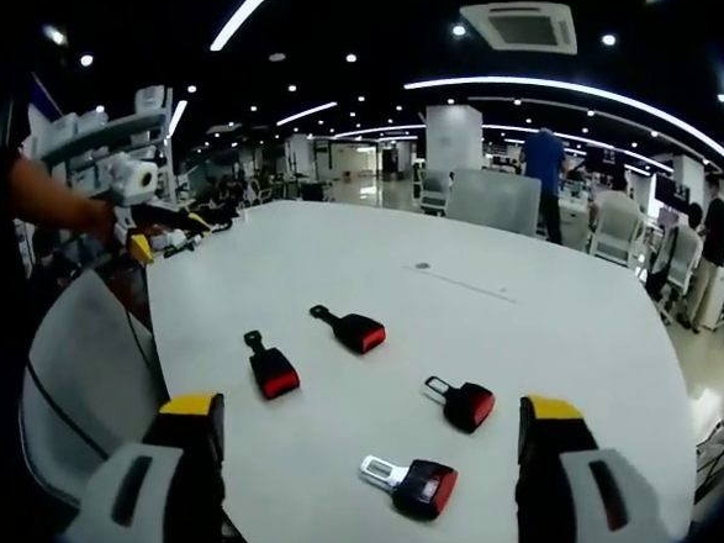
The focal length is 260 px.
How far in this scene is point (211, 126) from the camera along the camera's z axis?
4818mm

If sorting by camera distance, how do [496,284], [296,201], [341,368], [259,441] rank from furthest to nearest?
[296,201] → [496,284] → [341,368] → [259,441]

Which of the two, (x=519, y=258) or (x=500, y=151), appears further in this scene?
(x=500, y=151)

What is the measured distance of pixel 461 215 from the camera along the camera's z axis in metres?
1.172

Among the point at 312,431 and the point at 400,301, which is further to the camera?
the point at 400,301

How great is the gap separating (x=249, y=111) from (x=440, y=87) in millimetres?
4206

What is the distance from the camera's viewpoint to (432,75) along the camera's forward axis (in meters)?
3.455

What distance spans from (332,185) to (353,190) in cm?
64.4

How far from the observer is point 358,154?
585.2 centimetres

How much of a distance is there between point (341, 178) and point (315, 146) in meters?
1.097

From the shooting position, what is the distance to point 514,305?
46.3 cm

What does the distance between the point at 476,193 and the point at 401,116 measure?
5509mm

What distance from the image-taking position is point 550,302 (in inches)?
18.22

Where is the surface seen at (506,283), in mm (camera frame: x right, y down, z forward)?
(344, 24, 555)

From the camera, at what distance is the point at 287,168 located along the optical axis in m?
5.956

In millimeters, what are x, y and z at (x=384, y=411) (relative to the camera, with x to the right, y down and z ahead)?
(26, 159, 266)

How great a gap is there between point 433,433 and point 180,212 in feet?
1.548

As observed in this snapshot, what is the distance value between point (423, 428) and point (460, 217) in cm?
111.0

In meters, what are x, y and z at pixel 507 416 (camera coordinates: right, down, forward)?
(0.173, 0.168, 0.238)

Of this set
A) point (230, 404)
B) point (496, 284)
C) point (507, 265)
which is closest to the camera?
point (230, 404)

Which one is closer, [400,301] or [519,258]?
[400,301]

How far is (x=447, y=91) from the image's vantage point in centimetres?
423.0

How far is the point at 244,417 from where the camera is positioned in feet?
0.819
